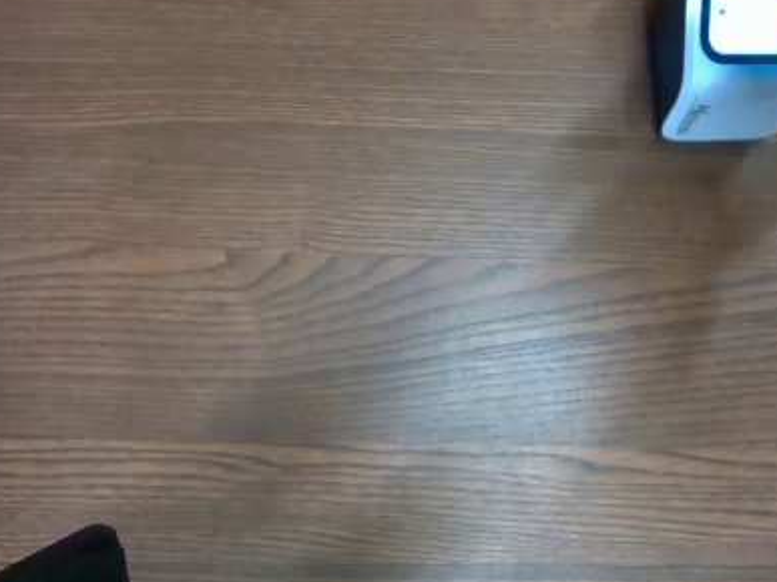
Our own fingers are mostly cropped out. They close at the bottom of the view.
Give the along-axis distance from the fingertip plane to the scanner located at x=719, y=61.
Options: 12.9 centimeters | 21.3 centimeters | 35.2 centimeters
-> 35.2 centimeters
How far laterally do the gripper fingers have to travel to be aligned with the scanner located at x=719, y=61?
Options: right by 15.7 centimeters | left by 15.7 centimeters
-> right by 15.7 centimeters
